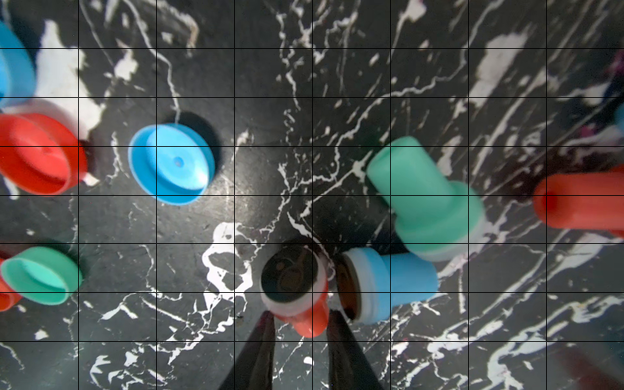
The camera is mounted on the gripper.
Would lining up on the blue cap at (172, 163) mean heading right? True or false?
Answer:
False.
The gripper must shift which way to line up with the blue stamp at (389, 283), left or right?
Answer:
Right.
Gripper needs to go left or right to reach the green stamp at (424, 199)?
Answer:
Right.
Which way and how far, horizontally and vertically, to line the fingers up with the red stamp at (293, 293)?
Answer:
Left by 0.4 centimeters; up by 2.5 centimeters.
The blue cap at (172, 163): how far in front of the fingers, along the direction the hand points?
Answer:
1.2 centimeters.
